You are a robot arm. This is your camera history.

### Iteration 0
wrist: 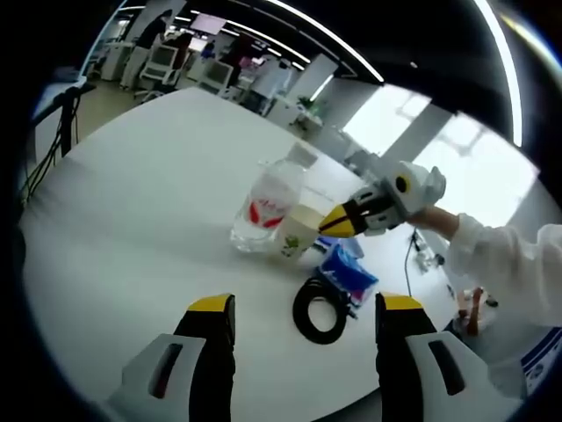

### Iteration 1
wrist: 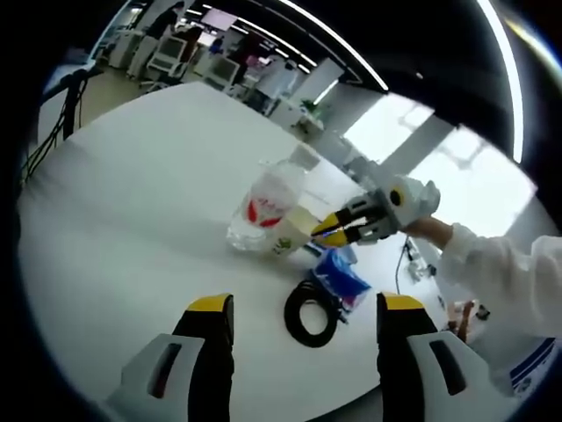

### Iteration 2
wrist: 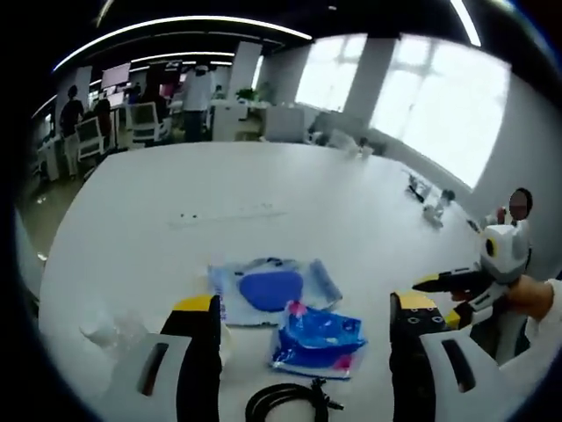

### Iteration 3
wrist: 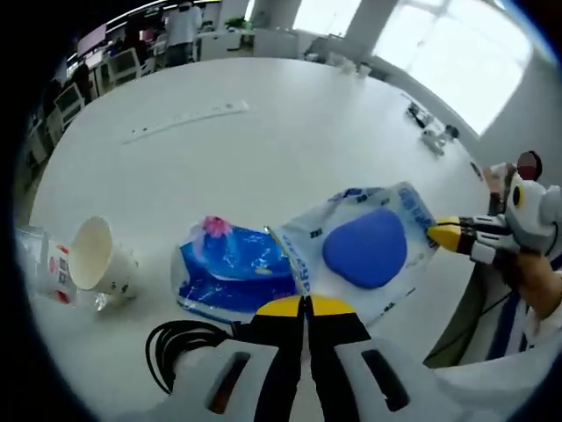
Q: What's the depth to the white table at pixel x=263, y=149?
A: 29.5 centimeters
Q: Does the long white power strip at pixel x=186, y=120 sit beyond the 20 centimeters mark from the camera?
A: Yes
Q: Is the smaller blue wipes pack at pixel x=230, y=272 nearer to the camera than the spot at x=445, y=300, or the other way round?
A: The smaller blue wipes pack at pixel x=230, y=272
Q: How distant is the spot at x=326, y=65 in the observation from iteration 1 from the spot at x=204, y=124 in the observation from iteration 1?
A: 578.5 centimeters
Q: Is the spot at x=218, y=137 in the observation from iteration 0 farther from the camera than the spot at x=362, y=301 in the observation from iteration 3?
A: Yes
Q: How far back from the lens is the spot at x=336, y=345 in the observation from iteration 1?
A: 25.7 centimeters
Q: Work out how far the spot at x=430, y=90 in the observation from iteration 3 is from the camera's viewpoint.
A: 133.8 centimeters
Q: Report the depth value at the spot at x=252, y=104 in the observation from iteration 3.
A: 37.1 centimeters
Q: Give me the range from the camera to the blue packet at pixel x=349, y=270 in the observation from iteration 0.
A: 35.1 centimeters
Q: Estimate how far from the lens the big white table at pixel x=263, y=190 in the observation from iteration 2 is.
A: 55.0 centimeters
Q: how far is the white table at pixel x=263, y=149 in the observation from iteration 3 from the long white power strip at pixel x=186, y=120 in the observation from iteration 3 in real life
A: 19.2 centimeters
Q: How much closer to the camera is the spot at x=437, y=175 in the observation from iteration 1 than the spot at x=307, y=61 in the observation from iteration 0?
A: 199.0 centimeters
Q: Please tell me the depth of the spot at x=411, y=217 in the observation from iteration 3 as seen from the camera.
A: 20.9 centimeters
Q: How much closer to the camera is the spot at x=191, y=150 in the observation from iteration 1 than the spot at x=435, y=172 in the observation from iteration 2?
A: 140.8 centimeters
